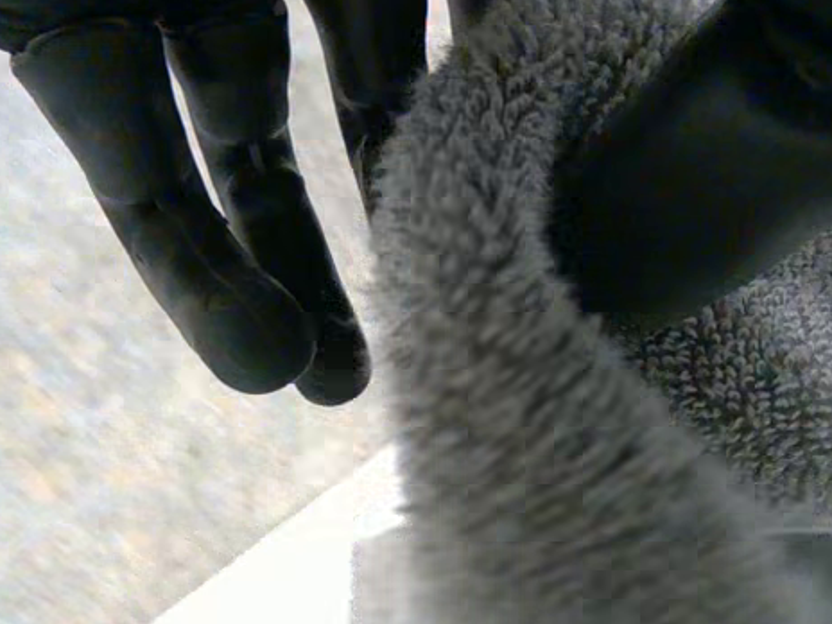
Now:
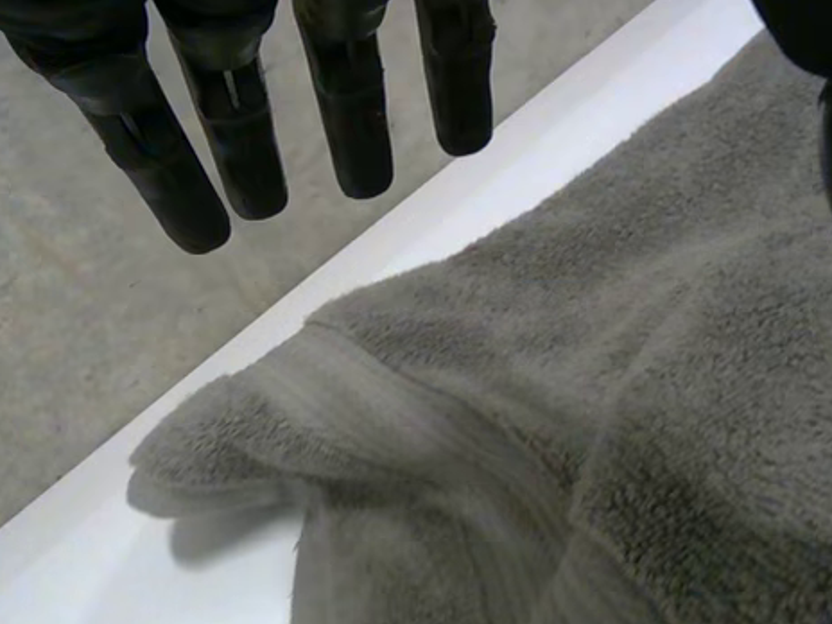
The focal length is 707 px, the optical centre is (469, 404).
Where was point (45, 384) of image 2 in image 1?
[241, 463]
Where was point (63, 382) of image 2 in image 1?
[257, 462]
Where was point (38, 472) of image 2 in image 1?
[225, 547]
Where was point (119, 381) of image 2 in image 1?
[306, 464]
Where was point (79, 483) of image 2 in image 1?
[267, 565]
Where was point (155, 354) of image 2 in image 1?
[341, 440]
